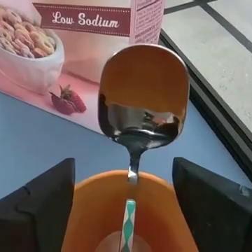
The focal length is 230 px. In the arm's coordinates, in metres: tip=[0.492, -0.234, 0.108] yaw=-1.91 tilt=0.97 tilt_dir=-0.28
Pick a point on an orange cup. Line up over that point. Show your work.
Orange cup: at (156, 210)
Going straight down, the gripper lands at: (121, 172)
Error right in the picture ≈ 0.018 m
Error up in the picture ≈ -0.013 m
Picture right, in the arm's axes = (cos(yaw), sin(yaw)) = (cos(-1.91), sin(-1.91)) = (-0.333, -0.943)
Picture up, in the arm's axes = (-sin(yaw), cos(yaw)) = (0.943, -0.333)
Move = error right · picture right + error up · picture up = 0.018 · (-0.333, -0.943) + (-0.013) · (0.943, -0.333) = (-0.018, -0.013) m
New position = tip + move = (0.492, -0.234) + (-0.018, -0.013) = (0.474, -0.247) m
Distance to move = √((-0.018)² + (-0.013)²) = 0.022 m
Lined up before moving (within 0.02 m)? 0.022 ≥ 0.02, so no
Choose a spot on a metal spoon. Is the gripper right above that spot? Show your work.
Metal spoon: at (142, 91)
Going straight down, the gripper lands at: (121, 172)
Error right in the picture ≈ 0.013 m
Error up in the picture ≈ 0.035 m
Picture right, in the arm's axes = (cos(yaw), sin(yaw)) = (cos(-1.91), sin(-1.91)) = (-0.333, -0.943)
Picture up, in the arm's axes = (-sin(yaw), cos(yaw)) = (0.943, -0.333)
Move = error right · picture right + error up · picture up = 0.013 · (-0.333, -0.943) + 0.035 · (0.943, -0.333) = (0.029, -0.024) m
New position = tip + move = (0.492, -0.234) + (0.029, -0.024) = (0.521, -0.258) m
Distance to move = √(0.029² + (-0.024)²) = 0.038 m
Lined up (within 0.02 m)? 0.038 ≥ 0.02, so no
